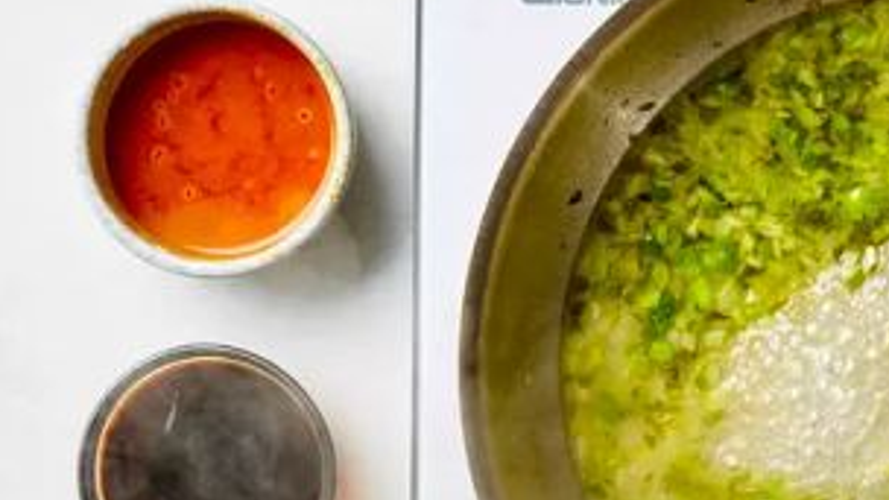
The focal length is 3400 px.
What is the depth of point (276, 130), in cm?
96.4
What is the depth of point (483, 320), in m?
0.922
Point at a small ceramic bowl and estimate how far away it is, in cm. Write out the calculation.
Location: (264, 244)
Edge pixels: (95, 86), (337, 206)
Size in the image = sqrt((337 - 95)^2 + (206 - 86)^2) = 270 px
Real size: about 7.6 cm
Depth = focal length * real size / size in the image = 3400 * 7.6 / 270 = 95.7 cm
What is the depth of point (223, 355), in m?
0.961
